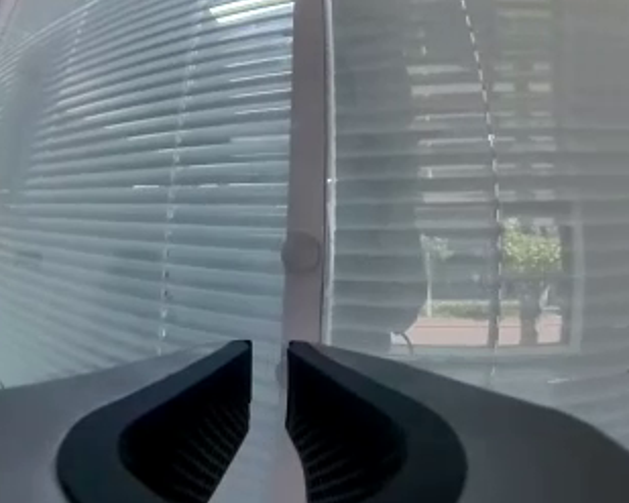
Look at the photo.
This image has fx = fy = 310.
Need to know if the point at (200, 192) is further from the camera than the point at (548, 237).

Yes.

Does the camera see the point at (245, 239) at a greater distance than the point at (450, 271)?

Yes.

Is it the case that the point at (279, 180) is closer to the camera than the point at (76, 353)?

Yes.

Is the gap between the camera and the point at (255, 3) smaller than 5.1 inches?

No.

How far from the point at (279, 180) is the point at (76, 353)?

12.0 inches.

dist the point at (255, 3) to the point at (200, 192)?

7.9 inches.

